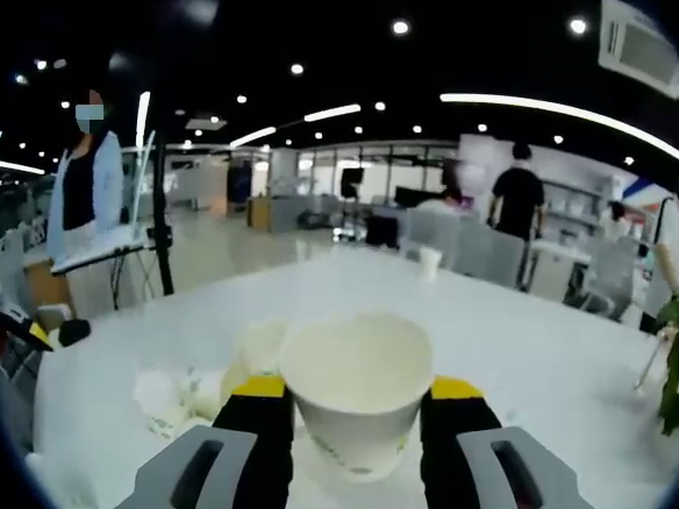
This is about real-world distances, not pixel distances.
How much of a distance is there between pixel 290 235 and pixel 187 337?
15.982ft

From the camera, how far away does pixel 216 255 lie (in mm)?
3689

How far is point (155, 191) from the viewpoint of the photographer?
0.533 metres

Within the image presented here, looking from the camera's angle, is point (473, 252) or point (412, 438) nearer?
point (412, 438)

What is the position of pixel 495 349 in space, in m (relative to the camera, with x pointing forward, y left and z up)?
(0.383, -0.303, -0.183)

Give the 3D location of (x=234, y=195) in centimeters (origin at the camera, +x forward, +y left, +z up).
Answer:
(546.1, 254.4, 143.0)

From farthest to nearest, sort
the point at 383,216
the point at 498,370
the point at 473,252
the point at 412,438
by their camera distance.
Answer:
the point at 383,216, the point at 473,252, the point at 498,370, the point at 412,438

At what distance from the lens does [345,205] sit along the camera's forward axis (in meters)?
5.380

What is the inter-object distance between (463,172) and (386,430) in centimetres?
303.4

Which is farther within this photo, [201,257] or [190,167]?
[190,167]

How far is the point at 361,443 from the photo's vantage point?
0.256 ft

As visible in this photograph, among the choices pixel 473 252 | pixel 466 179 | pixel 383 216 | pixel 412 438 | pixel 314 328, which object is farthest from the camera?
pixel 383 216

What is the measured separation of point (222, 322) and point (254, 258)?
331.0 cm

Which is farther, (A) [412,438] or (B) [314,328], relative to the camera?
(A) [412,438]

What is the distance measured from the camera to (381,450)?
8.3cm

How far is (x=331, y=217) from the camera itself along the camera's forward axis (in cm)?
556.7

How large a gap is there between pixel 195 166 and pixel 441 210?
5.652 metres

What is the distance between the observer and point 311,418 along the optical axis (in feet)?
0.265

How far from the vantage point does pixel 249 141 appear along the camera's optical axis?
5.299 m

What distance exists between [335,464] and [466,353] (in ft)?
1.232

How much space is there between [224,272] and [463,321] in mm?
3065

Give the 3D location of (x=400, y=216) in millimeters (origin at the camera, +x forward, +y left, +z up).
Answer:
(4297, -1088, 685)

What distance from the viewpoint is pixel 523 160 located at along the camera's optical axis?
1634 millimetres
